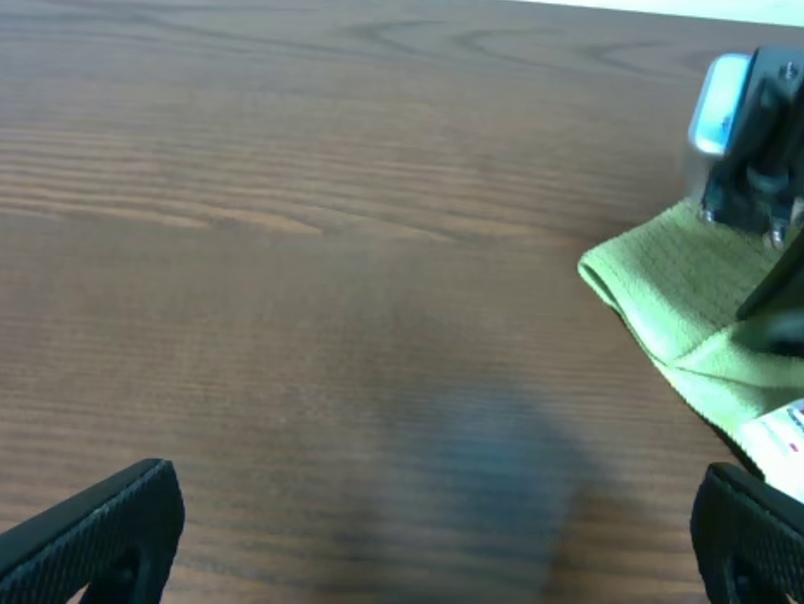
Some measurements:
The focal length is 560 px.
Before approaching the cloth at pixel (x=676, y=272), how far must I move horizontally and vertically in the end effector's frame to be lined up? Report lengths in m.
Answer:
Right 0.135 m and down 0.054 m
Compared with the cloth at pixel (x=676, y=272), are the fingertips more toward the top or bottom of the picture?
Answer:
Bottom
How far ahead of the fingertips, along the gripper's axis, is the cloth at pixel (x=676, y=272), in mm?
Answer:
Approximately 214 mm
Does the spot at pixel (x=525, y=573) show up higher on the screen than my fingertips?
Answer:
No
